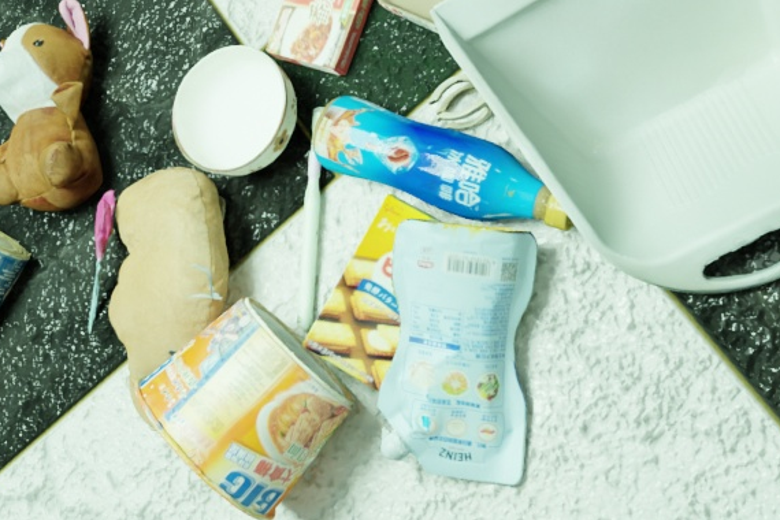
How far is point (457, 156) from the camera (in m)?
0.958
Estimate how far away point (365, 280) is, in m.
0.969
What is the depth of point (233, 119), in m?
1.066
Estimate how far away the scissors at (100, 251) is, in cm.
112.2
